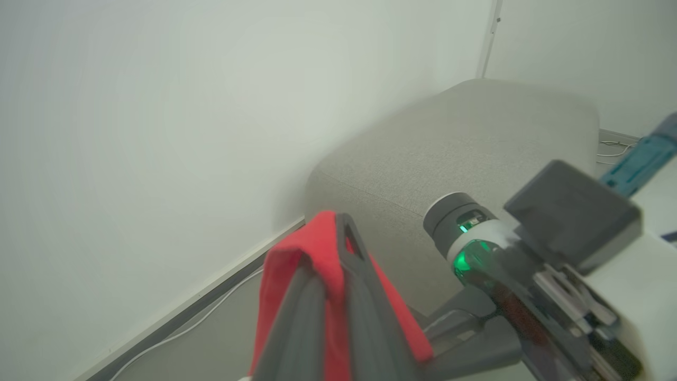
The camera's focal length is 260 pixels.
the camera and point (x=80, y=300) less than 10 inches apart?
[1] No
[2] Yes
1
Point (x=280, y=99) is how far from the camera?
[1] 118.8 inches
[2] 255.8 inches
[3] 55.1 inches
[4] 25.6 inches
4
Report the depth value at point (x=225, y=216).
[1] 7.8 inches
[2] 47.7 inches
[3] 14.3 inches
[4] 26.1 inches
4
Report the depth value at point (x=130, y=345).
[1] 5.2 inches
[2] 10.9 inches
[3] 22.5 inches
3
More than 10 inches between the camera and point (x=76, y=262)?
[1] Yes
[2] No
1
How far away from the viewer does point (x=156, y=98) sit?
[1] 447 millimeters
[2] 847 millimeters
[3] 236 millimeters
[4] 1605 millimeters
1
